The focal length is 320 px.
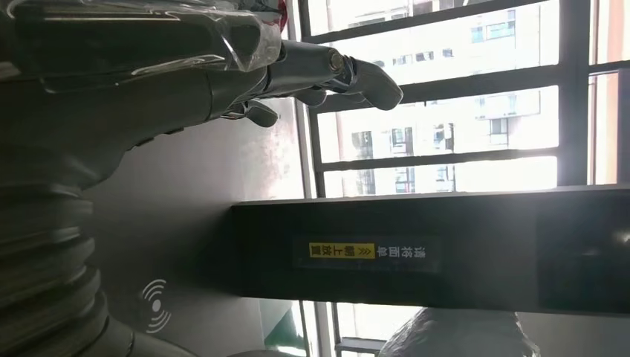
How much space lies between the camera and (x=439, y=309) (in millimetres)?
420
